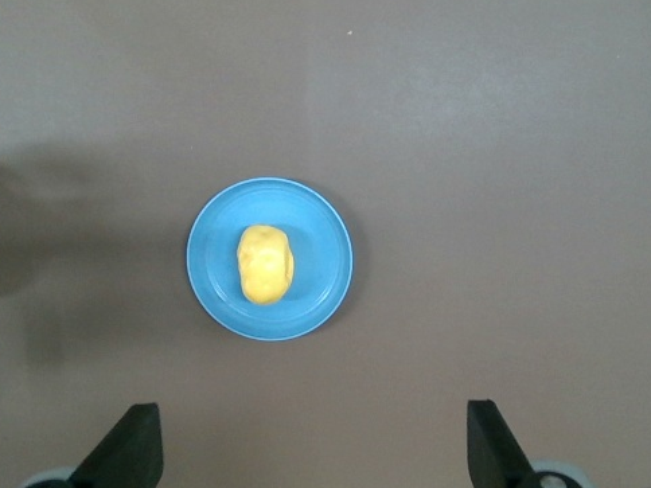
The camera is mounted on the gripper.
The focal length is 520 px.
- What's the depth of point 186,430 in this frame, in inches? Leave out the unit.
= 27.6
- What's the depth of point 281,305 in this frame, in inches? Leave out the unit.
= 25.6
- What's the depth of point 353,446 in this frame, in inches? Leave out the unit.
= 27.2
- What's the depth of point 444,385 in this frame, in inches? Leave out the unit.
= 26.2
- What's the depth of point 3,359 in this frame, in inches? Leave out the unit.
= 27.5
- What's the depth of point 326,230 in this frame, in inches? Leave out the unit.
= 24.7
